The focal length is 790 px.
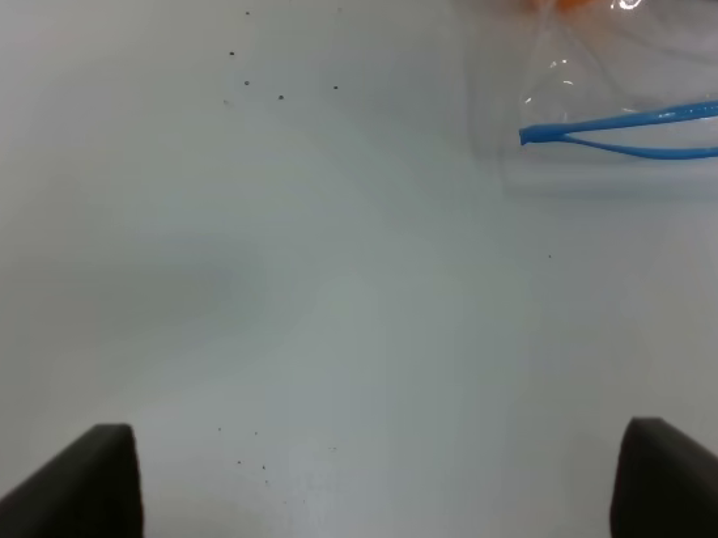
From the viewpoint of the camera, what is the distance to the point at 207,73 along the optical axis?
353 millimetres

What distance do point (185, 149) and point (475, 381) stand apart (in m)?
0.158

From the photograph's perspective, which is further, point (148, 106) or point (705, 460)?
point (148, 106)

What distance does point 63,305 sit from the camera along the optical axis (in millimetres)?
327

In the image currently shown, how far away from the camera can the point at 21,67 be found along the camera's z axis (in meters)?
0.352

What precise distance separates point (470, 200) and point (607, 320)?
0.076m

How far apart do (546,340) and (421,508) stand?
0.278 ft

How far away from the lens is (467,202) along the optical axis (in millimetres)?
342

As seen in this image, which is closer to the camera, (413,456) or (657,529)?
(657,529)

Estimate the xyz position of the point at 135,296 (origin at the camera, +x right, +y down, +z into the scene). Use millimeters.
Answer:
(-92, 11, 328)

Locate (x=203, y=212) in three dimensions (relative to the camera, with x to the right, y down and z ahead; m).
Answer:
(-0.066, -0.024, 0.338)

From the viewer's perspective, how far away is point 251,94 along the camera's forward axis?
35.2cm

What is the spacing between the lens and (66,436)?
0.313m

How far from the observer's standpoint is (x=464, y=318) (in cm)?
33.0

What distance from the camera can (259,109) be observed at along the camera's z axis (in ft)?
1.148

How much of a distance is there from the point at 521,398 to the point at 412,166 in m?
0.108

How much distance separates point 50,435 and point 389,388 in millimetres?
135

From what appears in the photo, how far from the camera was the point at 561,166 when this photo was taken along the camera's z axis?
1.138 ft

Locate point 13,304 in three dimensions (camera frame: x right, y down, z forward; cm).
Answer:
(-14.1, 1.4, 32.6)

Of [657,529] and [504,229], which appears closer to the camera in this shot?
[657,529]

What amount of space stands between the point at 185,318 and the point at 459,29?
17.7 cm
